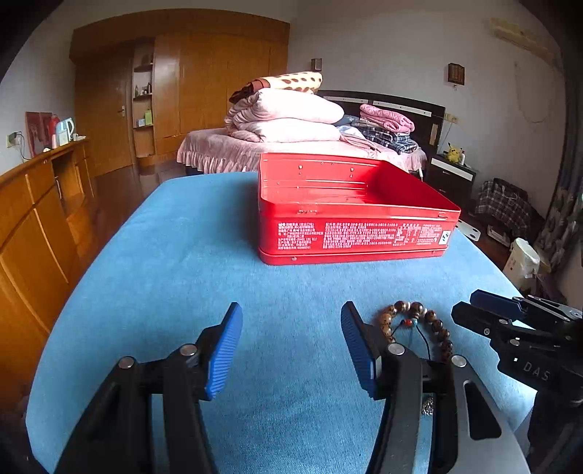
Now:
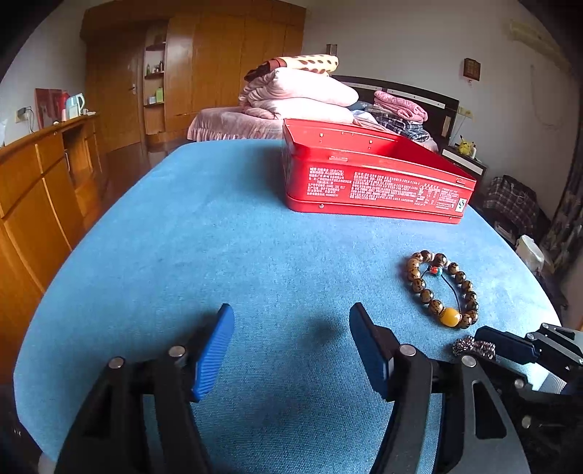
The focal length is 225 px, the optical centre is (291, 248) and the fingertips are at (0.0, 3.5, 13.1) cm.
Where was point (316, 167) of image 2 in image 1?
[285, 222]
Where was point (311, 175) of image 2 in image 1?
[280, 231]
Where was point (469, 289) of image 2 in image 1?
[446, 338]
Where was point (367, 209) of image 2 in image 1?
[342, 257]
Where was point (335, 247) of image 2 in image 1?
[305, 305]
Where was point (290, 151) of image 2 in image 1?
[259, 204]
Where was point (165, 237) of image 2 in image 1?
[144, 298]
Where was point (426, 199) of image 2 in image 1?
[406, 238]
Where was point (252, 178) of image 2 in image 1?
[228, 224]
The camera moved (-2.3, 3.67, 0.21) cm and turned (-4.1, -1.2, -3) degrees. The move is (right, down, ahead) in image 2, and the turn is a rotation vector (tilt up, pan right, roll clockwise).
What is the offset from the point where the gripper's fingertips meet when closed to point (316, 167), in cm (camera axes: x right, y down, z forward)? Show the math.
In image 1: (285, 222)
Lens distortion: too large to triangulate
Estimated depth ≈ 19.3 cm
Right of the camera ≈ 2.3 cm
Down from the camera ≈ -7.3 cm
From the fingertips = (right, down, depth) - fingertips = (2.3, -7.3, 19.3) - (0.0, 3.5, 13.1) = (2.3, -10.8, 6.2) cm
Would the fingertips close on that exact spot? no
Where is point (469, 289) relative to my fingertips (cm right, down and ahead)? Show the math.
In image 1: (446, 338)
Lens distortion: too large to triangulate
Estimated depth ≈ 14.4 cm
Right of the camera ≈ 15.1 cm
Down from the camera ≈ 3.5 cm
From the fingertips = (right, down, depth) - fingertips = (15.1, 3.5, 14.4) - (0.0, 3.5, 13.1) = (15.1, 0.0, 1.3) cm
Would the fingertips close on that exact spot? no
